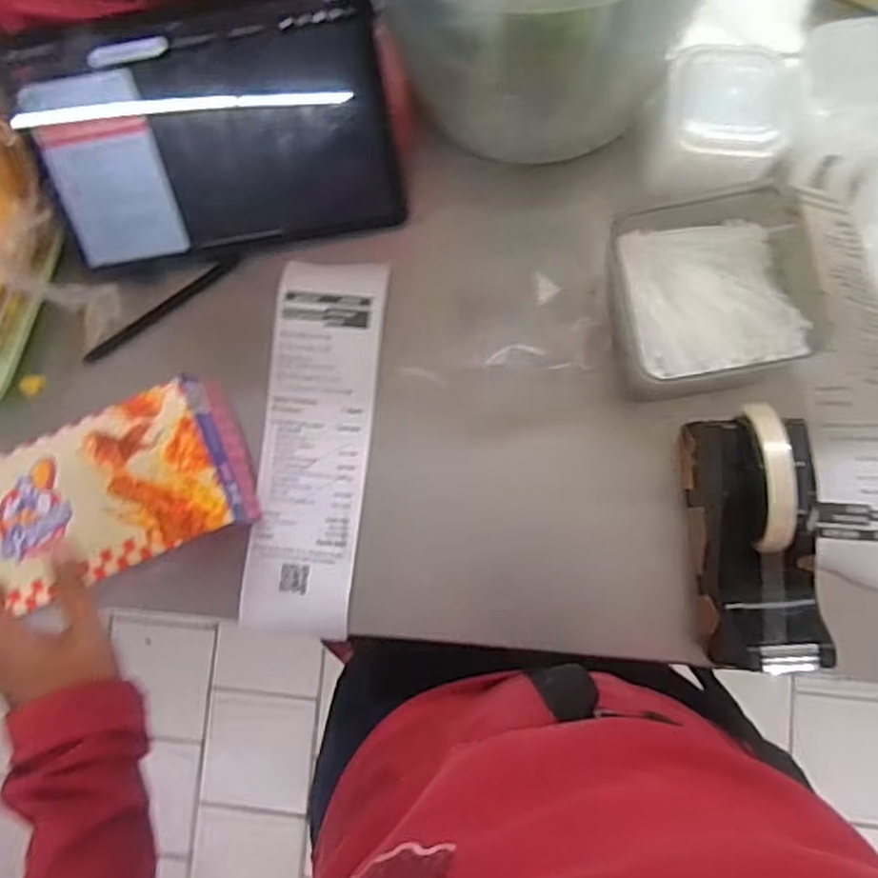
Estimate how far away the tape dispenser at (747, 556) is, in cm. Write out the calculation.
Opposite edges: (747, 406), (778, 675)
Actual span across the line of sight ≈ 16.5 cm
Apparent span = √((778 - 747)² + (675 - 406)²) = 271 px
Focal length ≈ 760 px
Depth = focal length · actual span / apparent span = 760 · 16.5 / 271 = 46.3 cm
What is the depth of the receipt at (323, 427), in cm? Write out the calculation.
Opposite edges: (335, 265), (292, 632)
Actual span across the line of sight ≈ 27.0 cm
Apparent span = √((335 - 292)² + (632 - 265)²) = 370 px
Depth = focal length · actual span / apparent span = 760 · 27.0 / 370 = 55.5 cm
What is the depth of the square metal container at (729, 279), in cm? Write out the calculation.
Opposite edges: (610, 315), (817, 275)
Actual span across the line of sight ≈ 13.9 cm
Apparent span = √((817 - 610)² + (315 - 275)²) = 211 px
Depth = focal length · actual span / apparent span = 760 · 13.9 / 211 = 50.1 cm
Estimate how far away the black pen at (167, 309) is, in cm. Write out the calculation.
Opposite edges: (84, 362), (239, 257)
Actual span across the line of sight ≈ 14.5 cm
Apparent span = √((239 - 84)² + (362 - 257)²) = 187 px
Depth = focal length · actual span / apparent span = 760 · 14.5 / 187 = 58.9 cm
